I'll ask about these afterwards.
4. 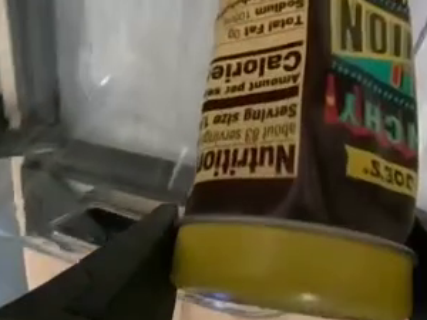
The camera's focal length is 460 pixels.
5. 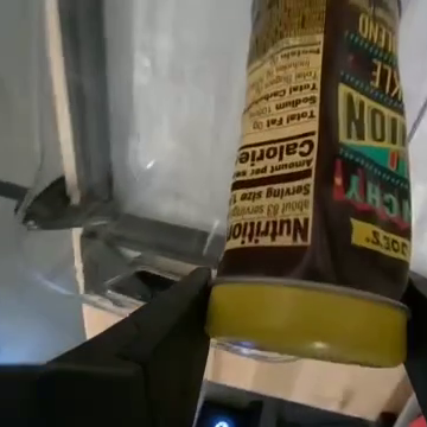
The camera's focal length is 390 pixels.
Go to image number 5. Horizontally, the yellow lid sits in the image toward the right.
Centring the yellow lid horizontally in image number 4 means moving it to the left.
